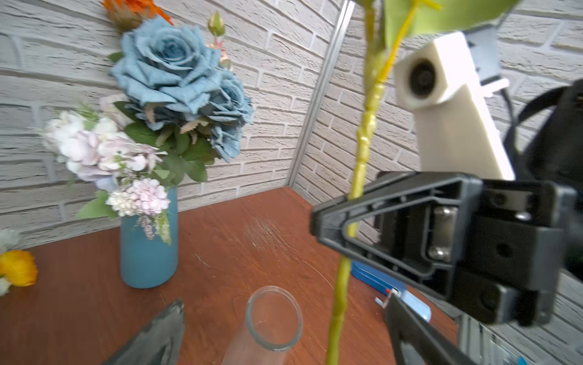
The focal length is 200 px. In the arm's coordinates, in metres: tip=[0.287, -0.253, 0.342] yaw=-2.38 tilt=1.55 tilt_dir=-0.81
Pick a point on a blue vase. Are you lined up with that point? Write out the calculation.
Blue vase: pixel (148, 259)
Where the gripper would land if it went straight down: below the picture
Error right in the picture: about -0.185 m
Error up in the picture: about 0.214 m
Picture right, in the arm's axes = (cos(yaw), sin(yaw)) = (cos(-2.38), sin(-2.38)) = (-0.724, -0.690)
Picture up, in the arm's axes = (-sin(yaw), cos(yaw)) = (0.690, -0.724)
Move = error right * picture right + error up * picture up = -0.185 * (-0.724, -0.690) + 0.214 * (0.690, -0.724) = (0.282, -0.027) m
Target = tip + move = (0.287, -0.253) + (0.282, -0.027) = (0.569, -0.280) m
Distance to move = sqrt(0.282^2 + (-0.027)^2) = 0.283 m
Lined up (within 0.02 m)? 0.283 >= 0.02, so no
